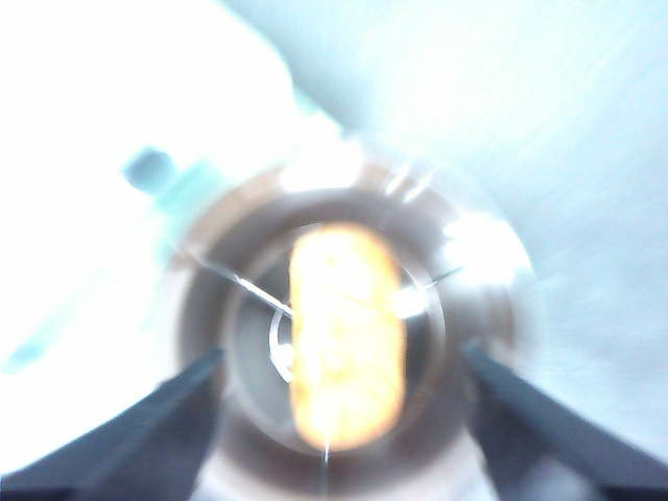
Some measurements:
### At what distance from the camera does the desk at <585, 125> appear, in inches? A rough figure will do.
13 in, roughly.

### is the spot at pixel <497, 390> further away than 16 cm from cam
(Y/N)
N

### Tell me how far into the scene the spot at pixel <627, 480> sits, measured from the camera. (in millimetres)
Estimated at 67 mm.

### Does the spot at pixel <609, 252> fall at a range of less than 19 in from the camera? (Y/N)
Y

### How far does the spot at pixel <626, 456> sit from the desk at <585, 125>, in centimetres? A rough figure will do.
Roughly 32 cm in a straight line.

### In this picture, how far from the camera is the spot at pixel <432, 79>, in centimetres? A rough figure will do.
That's 34 cm.

